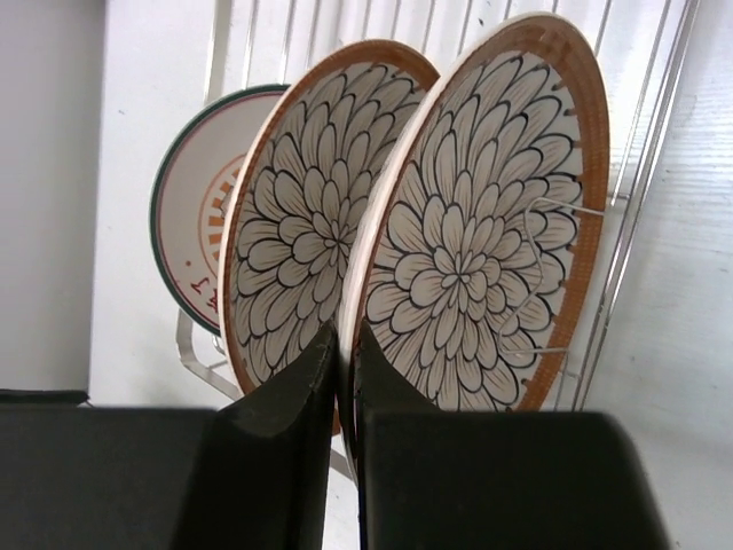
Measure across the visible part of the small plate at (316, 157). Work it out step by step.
True size ≈ 15.7 cm
Edge pixels: (233, 366), (375, 40)
Size in the image = √((375 - 233)² + (366 - 40)²) = 356 px
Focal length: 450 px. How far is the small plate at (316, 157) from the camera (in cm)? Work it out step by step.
Depth = focal length × true size / size in the image = 450 × 15.7 / 356 = 19.8 cm
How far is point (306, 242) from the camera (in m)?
0.214
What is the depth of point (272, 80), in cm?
46.4
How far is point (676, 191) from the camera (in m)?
0.254
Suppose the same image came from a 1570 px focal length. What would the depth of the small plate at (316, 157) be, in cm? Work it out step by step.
Depth = focal length × true size / size in the image = 1570 × 15.7 / 356 = 69.2 cm
